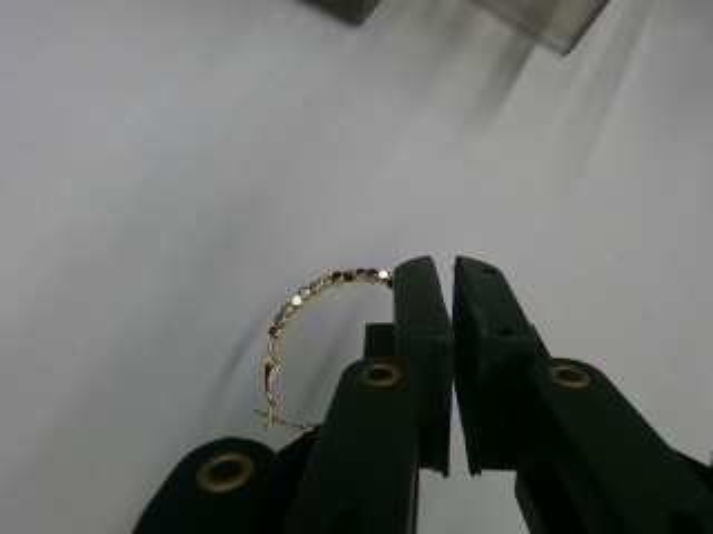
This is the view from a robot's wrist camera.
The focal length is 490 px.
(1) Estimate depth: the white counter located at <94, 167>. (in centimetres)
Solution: approximately 17 centimetres
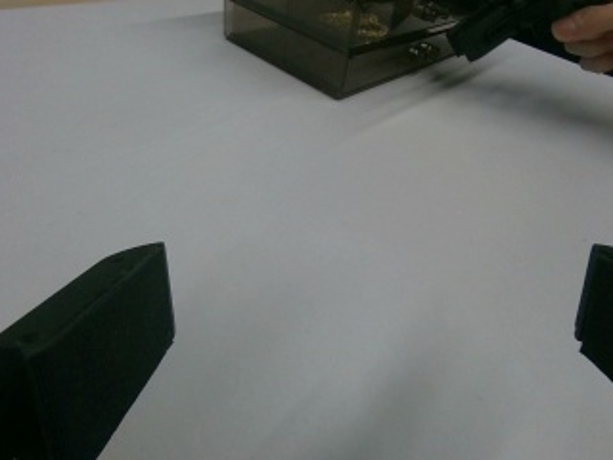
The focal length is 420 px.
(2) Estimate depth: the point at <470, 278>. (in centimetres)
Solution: approximately 20 centimetres
